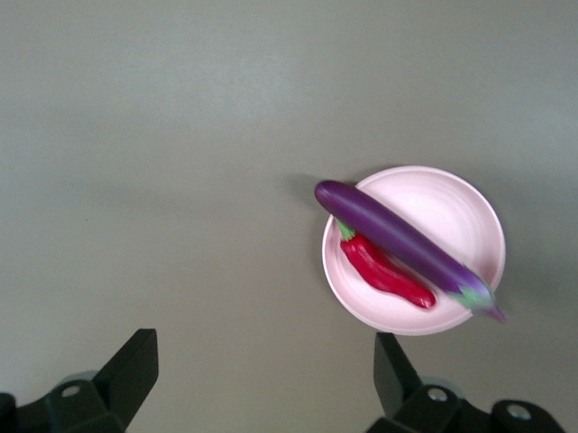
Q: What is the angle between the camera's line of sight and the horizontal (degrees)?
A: 73
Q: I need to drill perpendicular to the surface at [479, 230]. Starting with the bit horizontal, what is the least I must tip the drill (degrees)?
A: 60
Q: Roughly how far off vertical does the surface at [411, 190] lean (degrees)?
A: 77
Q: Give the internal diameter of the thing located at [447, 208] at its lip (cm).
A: 18.9
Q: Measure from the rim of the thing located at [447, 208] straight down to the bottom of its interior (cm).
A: 2.4
